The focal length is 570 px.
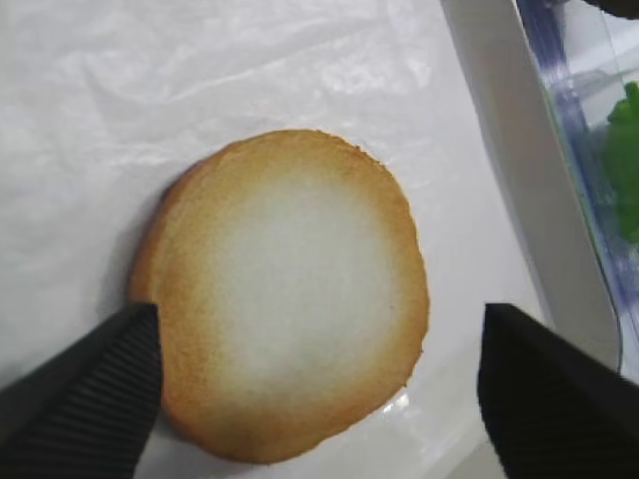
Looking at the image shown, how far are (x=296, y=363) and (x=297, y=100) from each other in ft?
0.279

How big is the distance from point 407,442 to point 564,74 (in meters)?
0.185

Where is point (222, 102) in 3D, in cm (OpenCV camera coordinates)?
(-3.0, -4.2, 17.3)

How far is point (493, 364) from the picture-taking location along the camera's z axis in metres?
0.113

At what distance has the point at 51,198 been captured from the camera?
0.147m

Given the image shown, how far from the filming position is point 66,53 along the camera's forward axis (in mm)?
150

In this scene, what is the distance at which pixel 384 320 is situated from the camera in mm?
184

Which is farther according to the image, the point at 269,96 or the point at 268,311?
the point at 269,96

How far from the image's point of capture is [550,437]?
0.091 metres

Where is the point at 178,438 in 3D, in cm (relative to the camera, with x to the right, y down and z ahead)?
(-4.0, 5.6, 16.4)

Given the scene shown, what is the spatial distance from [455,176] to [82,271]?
5.66 inches

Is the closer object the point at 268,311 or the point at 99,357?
the point at 99,357

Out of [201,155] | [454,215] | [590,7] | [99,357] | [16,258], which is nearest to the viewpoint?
[99,357]

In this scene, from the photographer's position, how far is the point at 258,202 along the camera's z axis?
0.161 metres

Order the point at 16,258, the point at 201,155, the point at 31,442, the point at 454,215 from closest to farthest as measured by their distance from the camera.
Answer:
the point at 31,442 → the point at 16,258 → the point at 201,155 → the point at 454,215

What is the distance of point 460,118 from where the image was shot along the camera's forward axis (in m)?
0.230

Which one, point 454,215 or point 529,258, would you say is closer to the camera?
point 454,215

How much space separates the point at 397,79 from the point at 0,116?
0.436 ft

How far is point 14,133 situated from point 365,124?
11.2 centimetres

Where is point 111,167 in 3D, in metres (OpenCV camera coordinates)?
(-0.057, -0.020, 0.155)

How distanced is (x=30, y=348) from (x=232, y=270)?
0.174 feet

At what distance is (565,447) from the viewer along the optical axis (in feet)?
0.282

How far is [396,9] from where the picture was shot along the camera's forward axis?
0.696 feet
